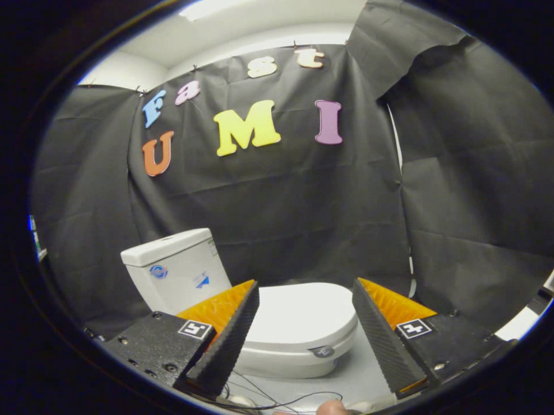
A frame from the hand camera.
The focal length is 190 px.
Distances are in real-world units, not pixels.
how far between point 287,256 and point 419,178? about 926 mm
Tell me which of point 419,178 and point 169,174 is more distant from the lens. point 169,174
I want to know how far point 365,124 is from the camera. about 827 mm
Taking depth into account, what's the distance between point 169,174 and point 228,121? about 592 mm
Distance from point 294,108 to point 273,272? about 1200 mm
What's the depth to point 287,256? about 1159 mm
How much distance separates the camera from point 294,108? about 923 mm
